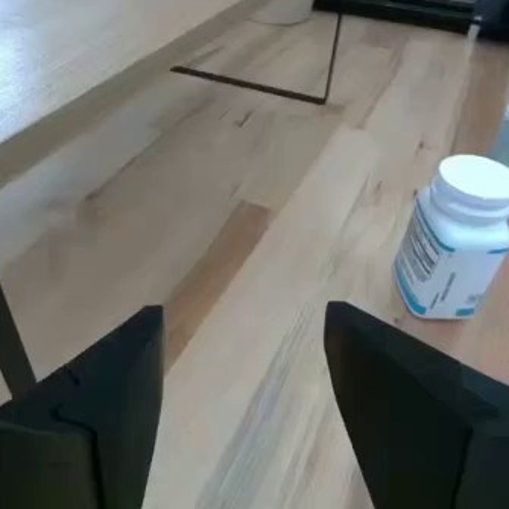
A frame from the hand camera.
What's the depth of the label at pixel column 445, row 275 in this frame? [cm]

Approx. 25.7 cm.

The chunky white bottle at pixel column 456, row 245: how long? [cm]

Approx. 9.3 cm.

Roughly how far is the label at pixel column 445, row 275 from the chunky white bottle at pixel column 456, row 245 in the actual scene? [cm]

Approx. 2.0 cm.

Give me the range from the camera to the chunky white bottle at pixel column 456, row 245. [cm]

Approx. 24.5 cm.

